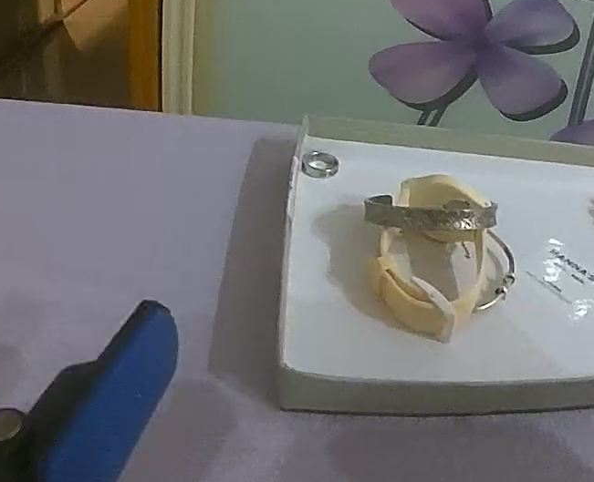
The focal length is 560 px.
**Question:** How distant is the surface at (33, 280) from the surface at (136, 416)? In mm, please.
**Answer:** 175

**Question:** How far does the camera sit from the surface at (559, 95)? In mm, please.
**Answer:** 693

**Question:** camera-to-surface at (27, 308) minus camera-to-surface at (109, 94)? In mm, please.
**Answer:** -1822

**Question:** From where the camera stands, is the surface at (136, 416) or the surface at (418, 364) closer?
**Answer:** surface at (136, 416)

